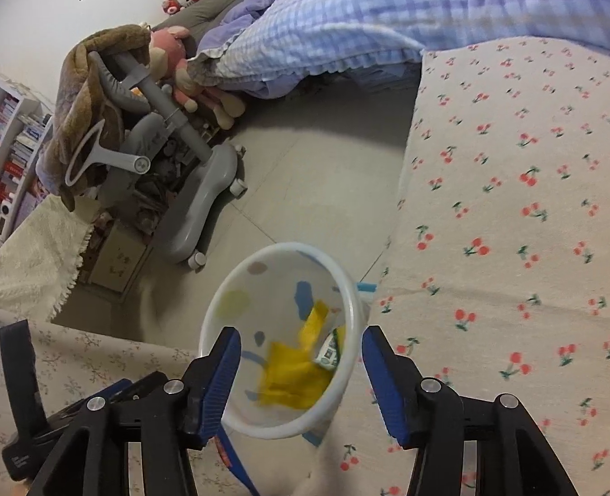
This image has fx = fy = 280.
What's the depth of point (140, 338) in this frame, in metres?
1.094 m.
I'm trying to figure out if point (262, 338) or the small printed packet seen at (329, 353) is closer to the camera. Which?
The small printed packet seen at (329, 353).
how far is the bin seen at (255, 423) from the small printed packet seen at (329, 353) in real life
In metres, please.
0.103 m.
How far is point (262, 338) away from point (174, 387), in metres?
0.287 m.
